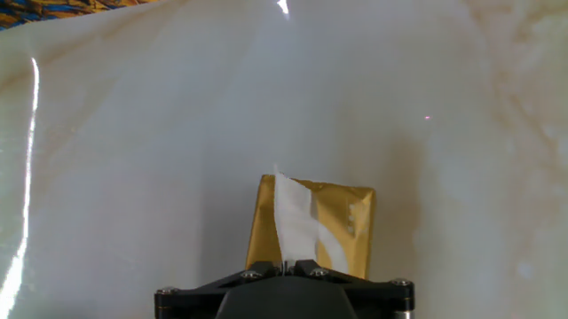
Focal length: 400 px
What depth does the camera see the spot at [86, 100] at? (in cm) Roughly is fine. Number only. 35
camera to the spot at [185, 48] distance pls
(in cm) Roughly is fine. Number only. 35
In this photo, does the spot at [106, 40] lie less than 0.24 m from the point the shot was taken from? nope
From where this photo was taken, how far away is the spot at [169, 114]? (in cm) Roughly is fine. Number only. 35
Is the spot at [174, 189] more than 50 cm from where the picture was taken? nope
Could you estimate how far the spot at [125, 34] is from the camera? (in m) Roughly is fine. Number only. 0.35
